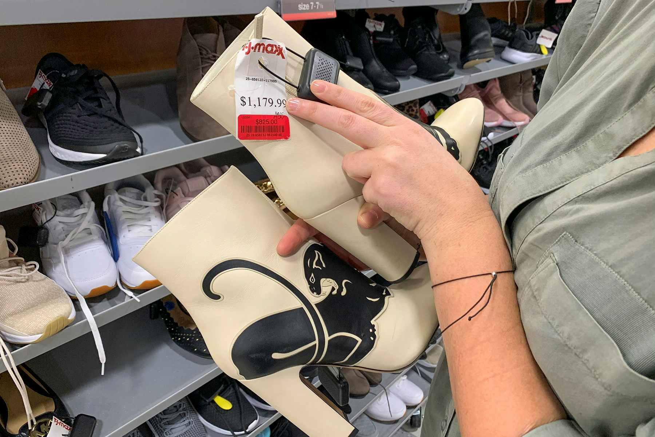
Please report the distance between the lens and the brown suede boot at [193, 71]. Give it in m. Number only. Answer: 0.843
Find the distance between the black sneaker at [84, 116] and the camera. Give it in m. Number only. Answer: 0.742
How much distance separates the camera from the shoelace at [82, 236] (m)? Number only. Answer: 0.810
